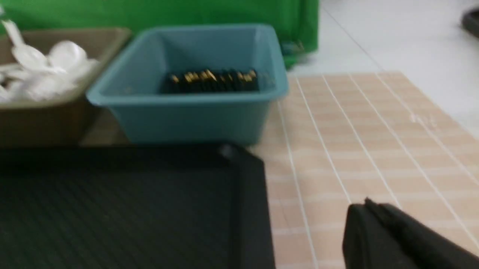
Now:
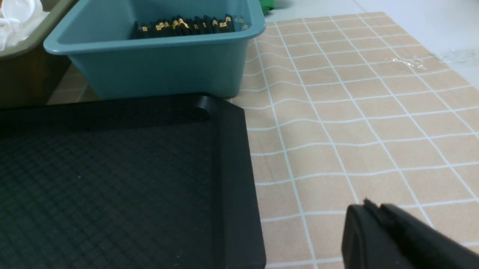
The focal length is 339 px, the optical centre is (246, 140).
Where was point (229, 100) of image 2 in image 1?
[250, 149]
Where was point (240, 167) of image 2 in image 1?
[257, 216]
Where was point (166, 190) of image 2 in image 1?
[186, 234]
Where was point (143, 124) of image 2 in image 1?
[168, 168]
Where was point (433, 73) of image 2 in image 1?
[448, 133]
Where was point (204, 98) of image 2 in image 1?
[227, 146]
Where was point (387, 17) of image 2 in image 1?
[404, 77]
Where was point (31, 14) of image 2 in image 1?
[76, 63]
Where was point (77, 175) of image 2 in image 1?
[104, 214]
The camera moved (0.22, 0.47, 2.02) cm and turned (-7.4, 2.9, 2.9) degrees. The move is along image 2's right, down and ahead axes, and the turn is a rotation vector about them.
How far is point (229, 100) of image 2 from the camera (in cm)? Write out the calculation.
Same point in image 1: (250, 149)
Lens distortion: small
Without the rotation = (250, 149) rotated by (7.4, -2.9, -2.9) degrees = (232, 105)
Shift in y = 105 − 100 = 5 px, too small to triangulate
Depth ≈ 41.4 cm
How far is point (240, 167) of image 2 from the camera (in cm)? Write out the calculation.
Same point in image 1: (257, 216)
Lens distortion: small
Without the rotation = (257, 216) rotated by (7.4, -2.9, -2.9) degrees = (242, 171)
Shift in y = 171 − 167 = 4 px, too small to triangulate
Depth ≈ 28.4 cm
